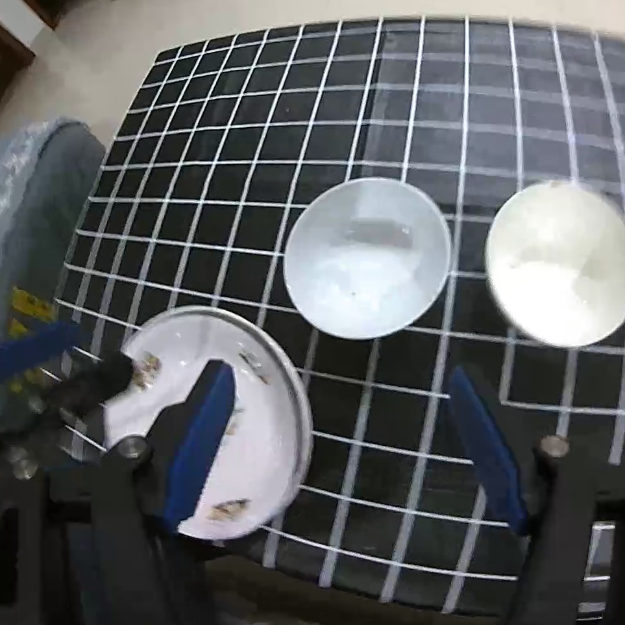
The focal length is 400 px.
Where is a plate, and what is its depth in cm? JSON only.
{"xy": [259, 468], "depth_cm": 28.2}
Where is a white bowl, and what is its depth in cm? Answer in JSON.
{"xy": [367, 257], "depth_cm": 30.9}
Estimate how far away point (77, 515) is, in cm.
6.1
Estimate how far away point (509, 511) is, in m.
0.068
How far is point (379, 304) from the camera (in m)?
0.293
